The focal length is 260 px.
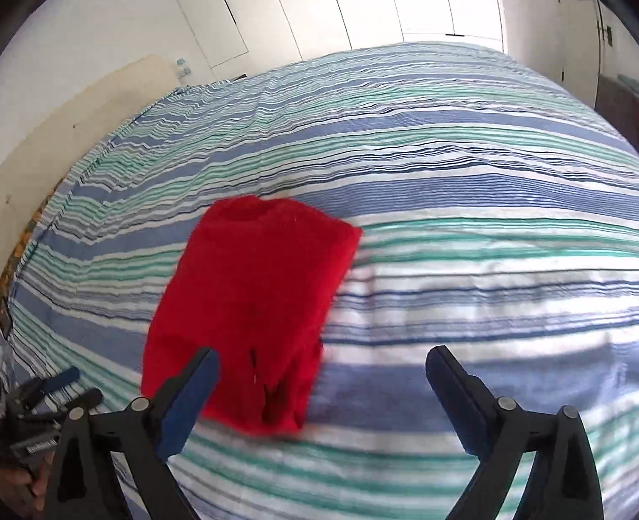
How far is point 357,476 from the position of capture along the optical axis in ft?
0.402

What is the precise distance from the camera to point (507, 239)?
0.621 ft

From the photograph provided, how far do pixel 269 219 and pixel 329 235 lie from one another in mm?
69

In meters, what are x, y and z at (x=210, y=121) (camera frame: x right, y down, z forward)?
(-0.375, -0.485, 0.756)

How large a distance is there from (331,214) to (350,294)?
0.100 metres

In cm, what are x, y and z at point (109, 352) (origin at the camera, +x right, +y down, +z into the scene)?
(-29.4, 12.3, 25.9)

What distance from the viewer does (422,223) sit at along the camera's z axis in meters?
0.230

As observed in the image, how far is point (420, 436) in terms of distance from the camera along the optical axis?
129 mm

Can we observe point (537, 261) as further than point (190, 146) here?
No

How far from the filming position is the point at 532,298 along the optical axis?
0.502 feet

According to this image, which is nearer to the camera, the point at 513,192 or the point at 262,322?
the point at 262,322

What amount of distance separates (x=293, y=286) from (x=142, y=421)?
5.92 inches

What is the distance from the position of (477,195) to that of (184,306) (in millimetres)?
307

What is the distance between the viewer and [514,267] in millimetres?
173

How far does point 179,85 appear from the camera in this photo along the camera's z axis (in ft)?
3.912

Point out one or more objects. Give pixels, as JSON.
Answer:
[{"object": "headboard panel", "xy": [80, 123]}]

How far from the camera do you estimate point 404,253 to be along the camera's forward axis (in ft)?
0.719

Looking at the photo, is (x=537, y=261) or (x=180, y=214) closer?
(x=537, y=261)
